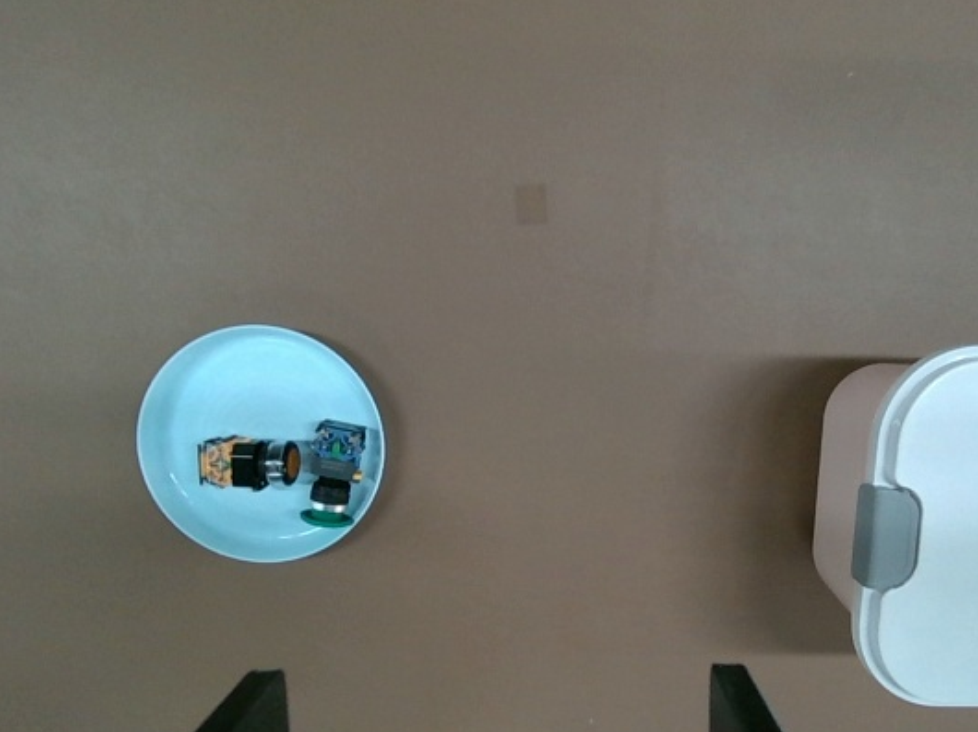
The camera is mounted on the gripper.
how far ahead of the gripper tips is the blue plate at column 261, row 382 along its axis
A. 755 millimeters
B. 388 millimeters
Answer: B. 388 millimeters
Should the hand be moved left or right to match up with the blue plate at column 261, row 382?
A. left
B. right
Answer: A. left
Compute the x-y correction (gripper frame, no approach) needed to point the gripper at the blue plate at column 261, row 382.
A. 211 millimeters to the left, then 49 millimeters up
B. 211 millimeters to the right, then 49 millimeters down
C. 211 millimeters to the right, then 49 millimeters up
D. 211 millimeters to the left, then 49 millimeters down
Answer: A. 211 millimeters to the left, then 49 millimeters up
